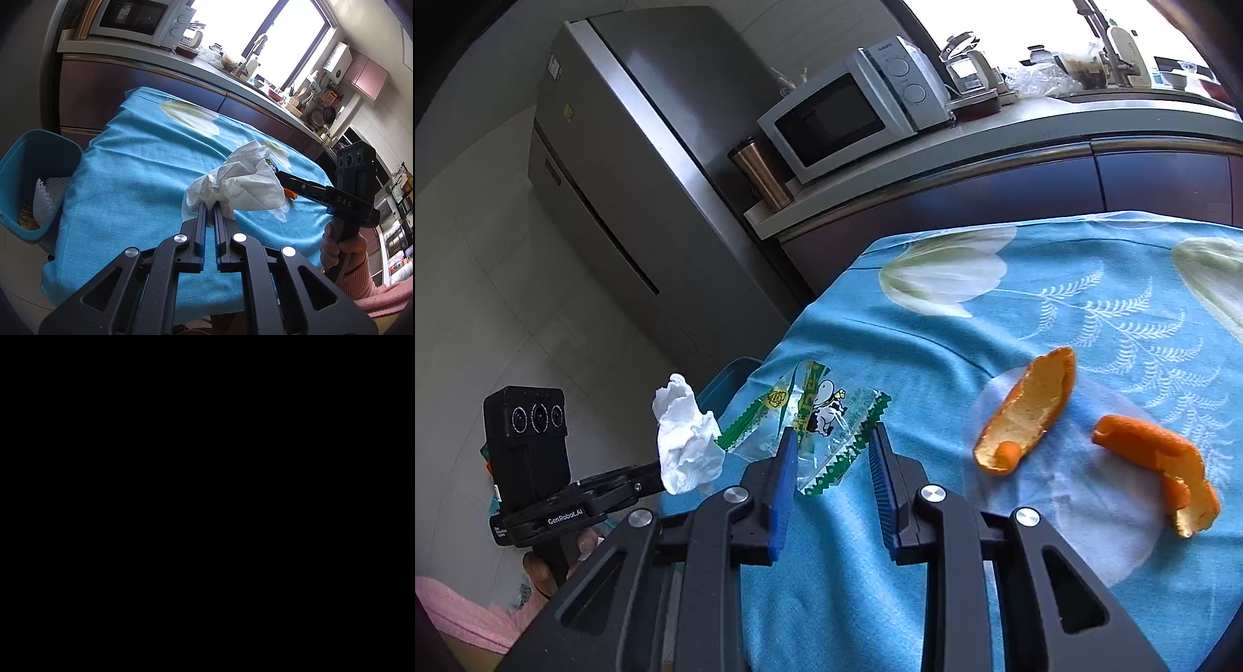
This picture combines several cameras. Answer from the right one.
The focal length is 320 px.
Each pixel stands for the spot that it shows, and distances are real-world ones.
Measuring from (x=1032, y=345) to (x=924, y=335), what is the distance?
0.09m

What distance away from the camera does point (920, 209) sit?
1.754 feet

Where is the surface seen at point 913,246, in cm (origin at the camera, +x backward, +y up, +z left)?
(-36.2, 13.7, -10.0)

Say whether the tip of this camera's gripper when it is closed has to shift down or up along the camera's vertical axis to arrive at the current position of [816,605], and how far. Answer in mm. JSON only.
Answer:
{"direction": "down", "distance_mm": 101}

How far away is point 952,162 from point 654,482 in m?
0.59

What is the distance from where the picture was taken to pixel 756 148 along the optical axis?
62.3 centimetres

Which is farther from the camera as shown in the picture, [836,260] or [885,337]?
[836,260]

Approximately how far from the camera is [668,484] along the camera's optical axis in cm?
12.7

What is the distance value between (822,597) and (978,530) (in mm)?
122

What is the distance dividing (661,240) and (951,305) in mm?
831

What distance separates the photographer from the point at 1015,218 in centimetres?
45.7

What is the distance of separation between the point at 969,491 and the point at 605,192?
3.628 ft

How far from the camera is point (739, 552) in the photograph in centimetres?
6.6

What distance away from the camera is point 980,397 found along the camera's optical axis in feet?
0.60

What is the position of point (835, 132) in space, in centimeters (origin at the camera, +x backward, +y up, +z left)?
(-64.6, 56.2, -1.0)

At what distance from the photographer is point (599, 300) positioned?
1181 mm

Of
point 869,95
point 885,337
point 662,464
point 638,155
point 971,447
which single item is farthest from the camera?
point 638,155

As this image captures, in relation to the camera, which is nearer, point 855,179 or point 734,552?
point 734,552

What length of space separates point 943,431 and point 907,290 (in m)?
0.17

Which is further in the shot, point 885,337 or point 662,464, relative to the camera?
point 885,337

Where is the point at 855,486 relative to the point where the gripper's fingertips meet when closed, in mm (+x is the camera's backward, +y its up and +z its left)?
(-58, -43, -14)

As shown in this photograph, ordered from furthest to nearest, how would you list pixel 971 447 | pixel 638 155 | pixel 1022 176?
1. pixel 638 155
2. pixel 1022 176
3. pixel 971 447

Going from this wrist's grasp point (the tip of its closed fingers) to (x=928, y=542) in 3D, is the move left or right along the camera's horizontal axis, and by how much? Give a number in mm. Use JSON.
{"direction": "right", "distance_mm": 23}

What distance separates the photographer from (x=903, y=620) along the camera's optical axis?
0.363ft

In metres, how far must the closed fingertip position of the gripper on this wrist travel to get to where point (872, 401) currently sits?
0.03

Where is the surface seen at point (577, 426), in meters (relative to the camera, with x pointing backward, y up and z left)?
(-1.068, -0.309, 1.135)

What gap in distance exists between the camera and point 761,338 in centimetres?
93.7
